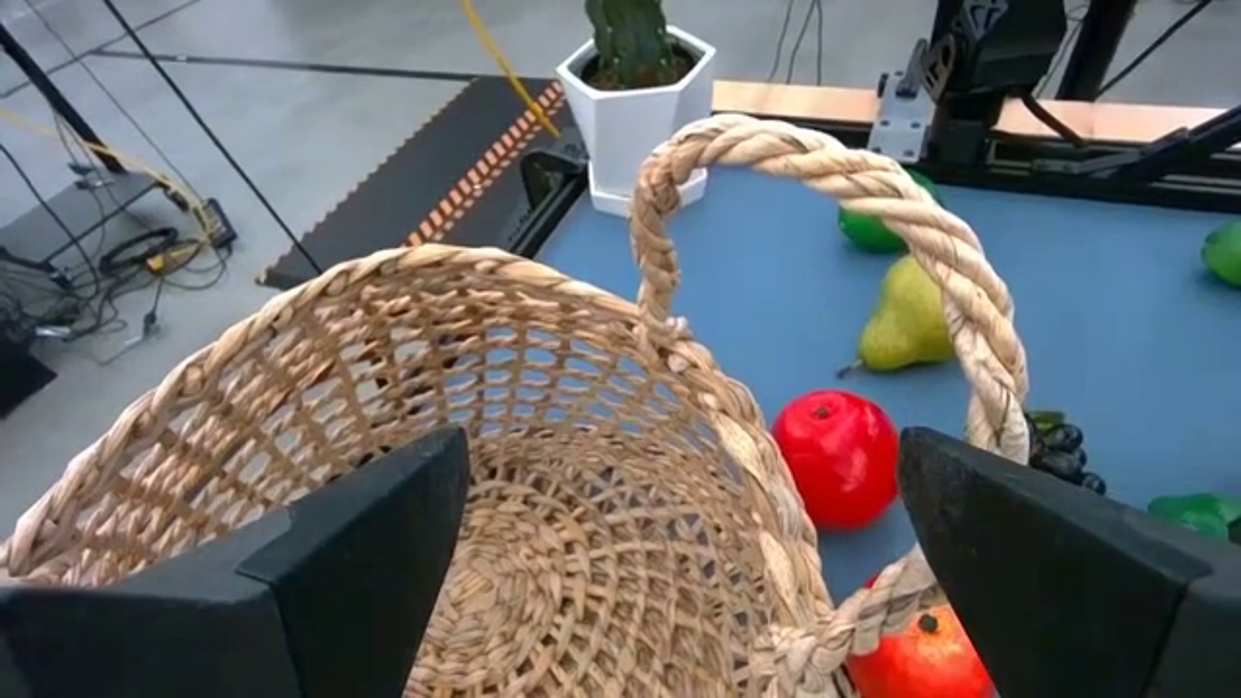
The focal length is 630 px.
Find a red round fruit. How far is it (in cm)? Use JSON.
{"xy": [834, 429], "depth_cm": 36.9}
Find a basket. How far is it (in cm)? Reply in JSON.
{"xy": [635, 588], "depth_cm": 37.9}
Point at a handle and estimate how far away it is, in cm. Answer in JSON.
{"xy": [730, 138], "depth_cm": 13.2}
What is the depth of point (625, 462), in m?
0.427
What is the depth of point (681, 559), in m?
0.383
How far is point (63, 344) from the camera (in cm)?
209.3
